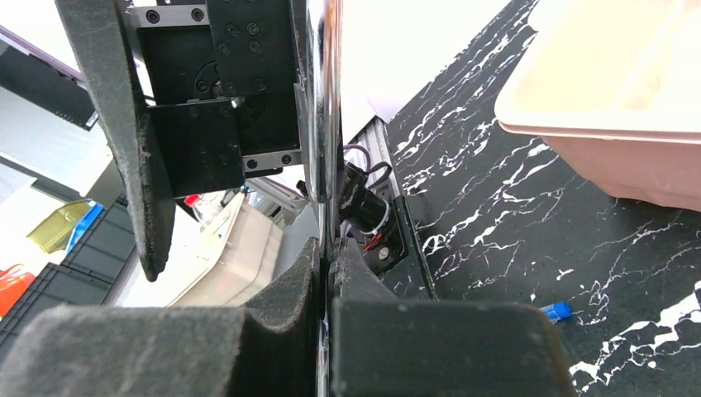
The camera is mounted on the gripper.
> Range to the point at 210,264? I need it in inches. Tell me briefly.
Roughly 28.0 inches.
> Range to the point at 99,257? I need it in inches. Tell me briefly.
Roughly 85.5 inches.
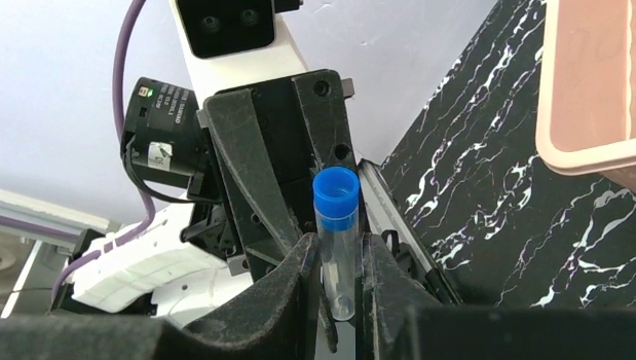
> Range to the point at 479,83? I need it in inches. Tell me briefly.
Roughly 23.9 inches.
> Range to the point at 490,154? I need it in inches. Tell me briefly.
Roughly 21.2 inches.
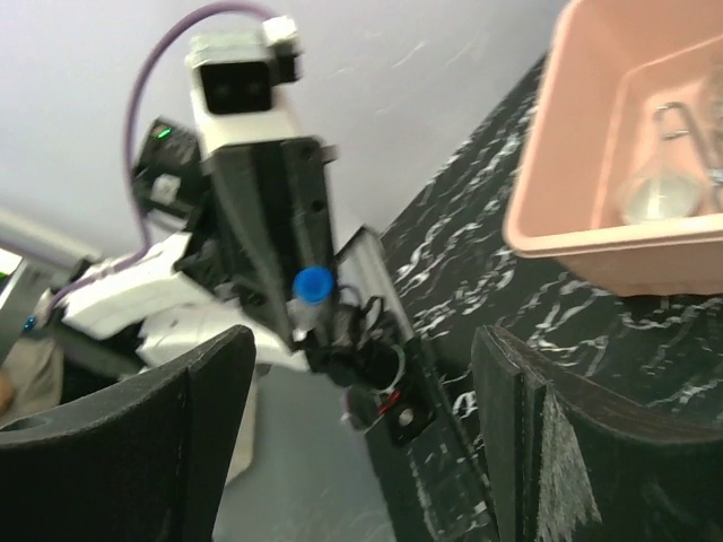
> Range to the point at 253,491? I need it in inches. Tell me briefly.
Roughly 30.9 inches.
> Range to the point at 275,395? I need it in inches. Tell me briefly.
Roughly 34.4 inches.
